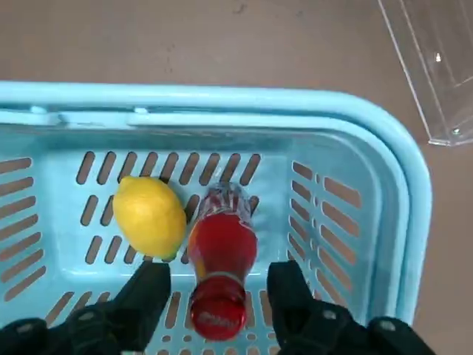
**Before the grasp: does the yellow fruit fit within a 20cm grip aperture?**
Yes.

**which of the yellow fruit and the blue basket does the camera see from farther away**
The yellow fruit.

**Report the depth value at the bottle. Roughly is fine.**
19cm.

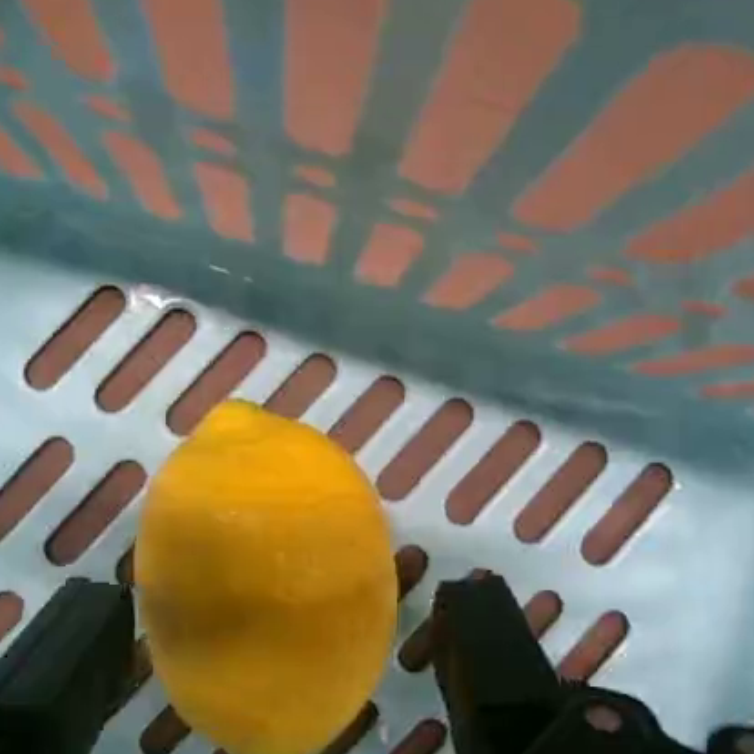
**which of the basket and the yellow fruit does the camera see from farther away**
The yellow fruit.

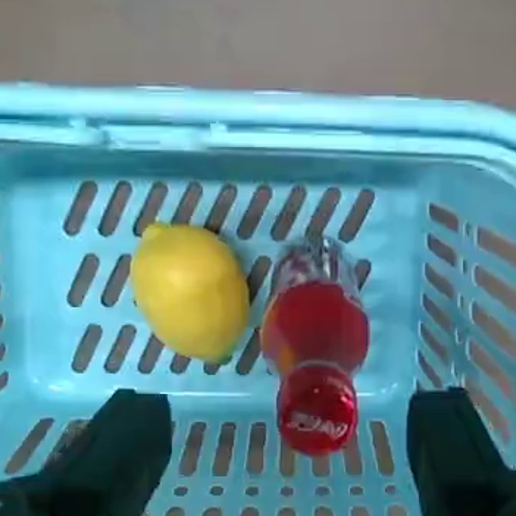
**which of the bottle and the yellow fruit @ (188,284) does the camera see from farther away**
The yellow fruit.

